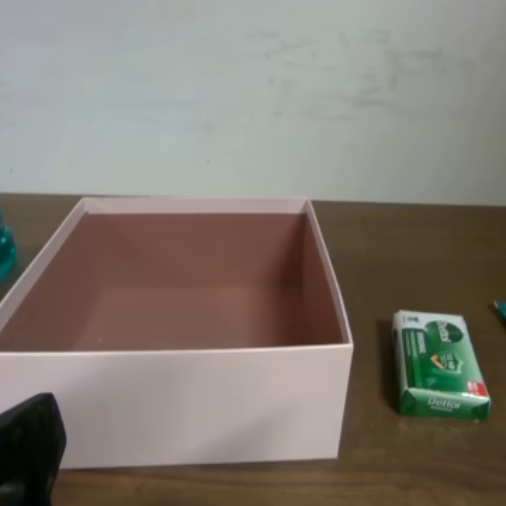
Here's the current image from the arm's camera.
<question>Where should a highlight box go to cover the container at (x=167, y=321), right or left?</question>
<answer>left</answer>
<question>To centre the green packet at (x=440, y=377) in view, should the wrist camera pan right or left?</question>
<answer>right</answer>
